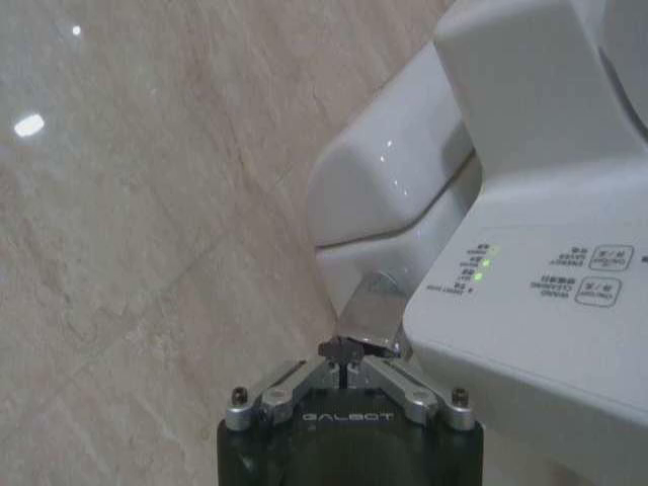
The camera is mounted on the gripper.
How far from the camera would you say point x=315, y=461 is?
approximately 4.3 inches

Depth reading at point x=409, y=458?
approximately 4.4 inches

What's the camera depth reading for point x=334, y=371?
approximately 6.3 inches

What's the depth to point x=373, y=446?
approximately 4.5 inches

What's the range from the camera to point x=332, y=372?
approximately 6.3 inches

